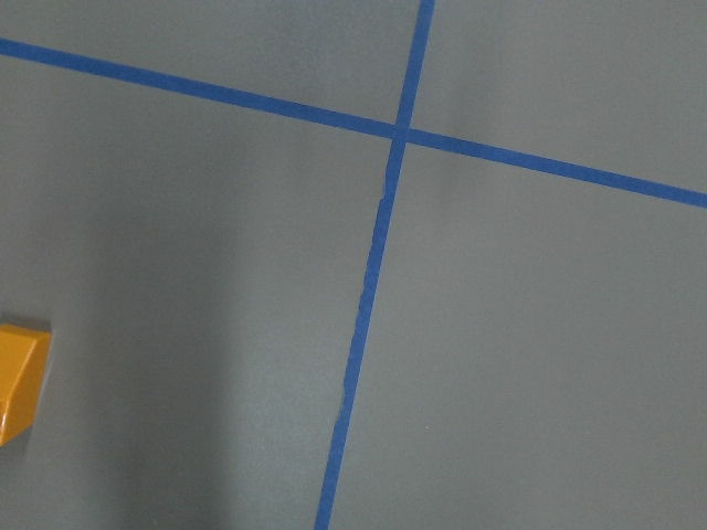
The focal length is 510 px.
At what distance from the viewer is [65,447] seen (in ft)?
1.13

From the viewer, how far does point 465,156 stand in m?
0.36

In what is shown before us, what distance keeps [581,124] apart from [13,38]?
383 mm

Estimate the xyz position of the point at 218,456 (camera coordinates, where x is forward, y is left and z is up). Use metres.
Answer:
(0.356, 0.095, -0.135)

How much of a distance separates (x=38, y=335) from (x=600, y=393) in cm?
39.3

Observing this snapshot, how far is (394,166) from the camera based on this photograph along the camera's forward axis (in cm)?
35.2

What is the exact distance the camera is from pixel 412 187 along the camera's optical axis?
354mm

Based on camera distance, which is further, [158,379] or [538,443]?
[538,443]

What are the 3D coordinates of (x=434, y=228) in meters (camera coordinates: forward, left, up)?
(0.358, -0.056, 0.025)

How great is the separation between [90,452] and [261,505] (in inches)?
4.83

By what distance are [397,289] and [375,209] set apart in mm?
59

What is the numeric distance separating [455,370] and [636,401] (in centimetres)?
14.3

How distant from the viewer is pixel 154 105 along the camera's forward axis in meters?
0.33

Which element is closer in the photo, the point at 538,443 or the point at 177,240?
the point at 177,240

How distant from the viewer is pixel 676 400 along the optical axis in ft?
1.27

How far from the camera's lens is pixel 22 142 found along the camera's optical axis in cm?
32.8

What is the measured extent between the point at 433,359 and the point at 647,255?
0.577 feet

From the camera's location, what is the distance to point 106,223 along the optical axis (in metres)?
0.34

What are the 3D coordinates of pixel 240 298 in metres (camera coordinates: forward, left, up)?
(0.349, 0.078, -0.024)

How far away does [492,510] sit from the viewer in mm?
379
